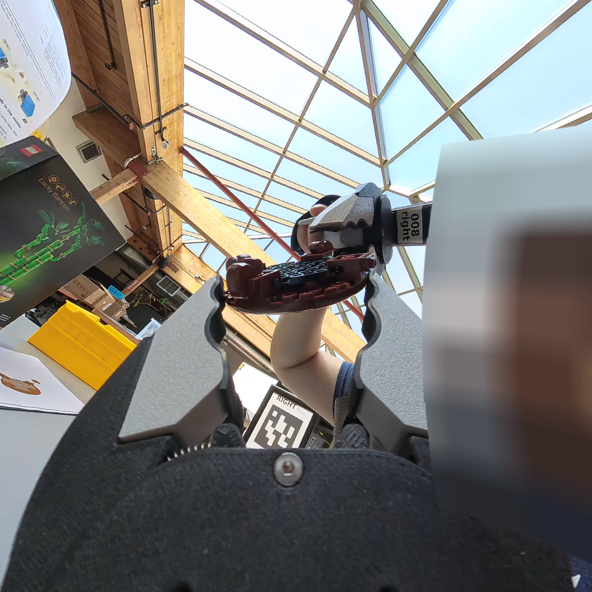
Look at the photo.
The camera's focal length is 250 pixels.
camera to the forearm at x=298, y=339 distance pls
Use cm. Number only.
44
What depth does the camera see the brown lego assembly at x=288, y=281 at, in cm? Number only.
12
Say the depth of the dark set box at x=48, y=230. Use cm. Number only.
39
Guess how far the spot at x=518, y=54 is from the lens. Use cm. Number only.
235
